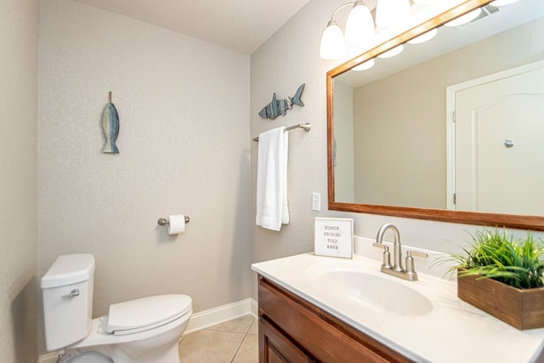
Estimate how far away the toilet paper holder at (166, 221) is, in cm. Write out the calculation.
Opposite edges: (157, 222), (190, 219)
True span ~ 24.9 cm
Span in the image = sqrt((190 - 157)**2 + (222 - 219)**2) = 33 px
Focal length ~ 240 px
Distance from the camera = focal length * true span / span in the image = 240 * 24.9 / 33 = 181.1 cm
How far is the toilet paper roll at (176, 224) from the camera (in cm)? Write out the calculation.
Opposite edges: (176, 214), (176, 234)
True span ~ 15.0 cm
Span in the image = 234 - 214 = 20 px
Distance from the camera = focal length * true span / span in the image = 240 * 15.0 / 20 = 180.0 cm
